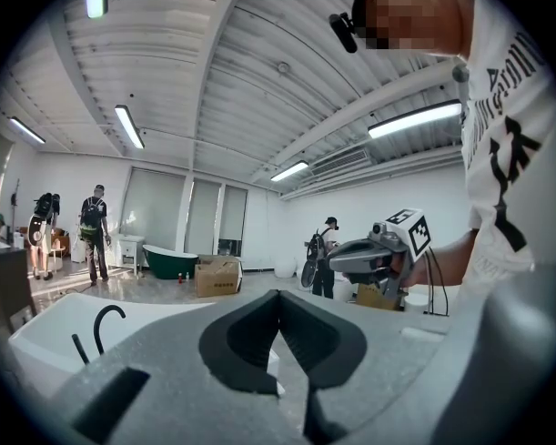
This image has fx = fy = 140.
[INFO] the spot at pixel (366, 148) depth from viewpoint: 207.4 cm.
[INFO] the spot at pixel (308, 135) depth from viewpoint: 199.8 cm.
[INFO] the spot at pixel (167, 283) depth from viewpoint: 228.9 cm.
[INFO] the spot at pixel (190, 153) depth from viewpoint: 247.0 cm.
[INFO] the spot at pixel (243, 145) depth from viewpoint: 254.4 cm.
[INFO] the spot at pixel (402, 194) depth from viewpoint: 214.8 cm.
